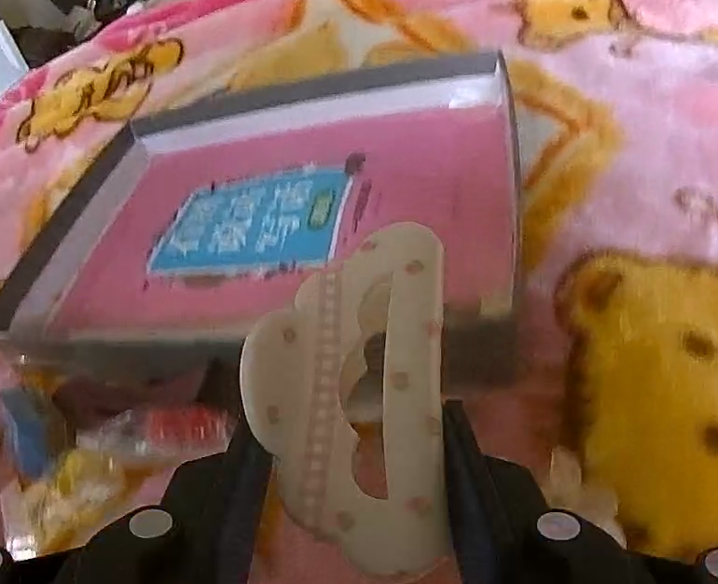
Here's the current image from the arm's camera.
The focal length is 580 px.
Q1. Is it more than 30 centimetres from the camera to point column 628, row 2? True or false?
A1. true

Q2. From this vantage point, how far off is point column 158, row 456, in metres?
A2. Looking through the camera, point column 158, row 456 is about 0.201 metres away.

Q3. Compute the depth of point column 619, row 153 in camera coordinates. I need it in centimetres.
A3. The camera is separated from point column 619, row 153 by 29.2 centimetres.

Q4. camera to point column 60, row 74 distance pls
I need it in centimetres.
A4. Measured from the camera, point column 60, row 74 is 65.5 centimetres away.

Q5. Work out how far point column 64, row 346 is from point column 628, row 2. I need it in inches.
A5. A string stretched from point column 64, row 346 to point column 628, row 2 would measure 18.3 inches.

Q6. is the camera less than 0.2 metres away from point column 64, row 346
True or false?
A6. false

